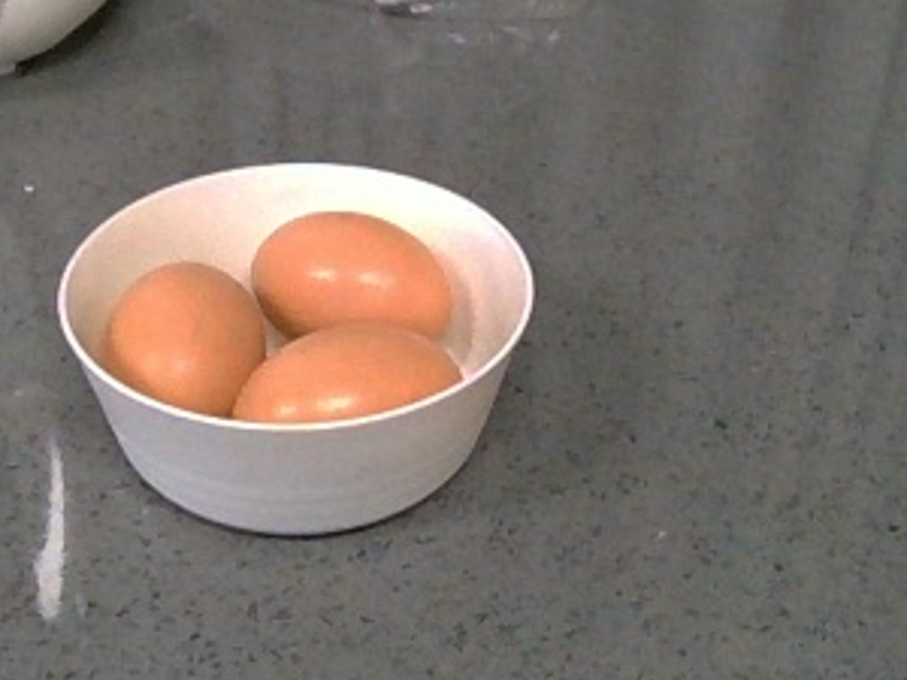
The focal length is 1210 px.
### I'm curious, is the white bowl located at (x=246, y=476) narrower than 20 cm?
Yep.

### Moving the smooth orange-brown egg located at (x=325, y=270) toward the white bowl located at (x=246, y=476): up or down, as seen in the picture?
Down.

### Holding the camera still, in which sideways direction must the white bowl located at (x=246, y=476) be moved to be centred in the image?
Right.

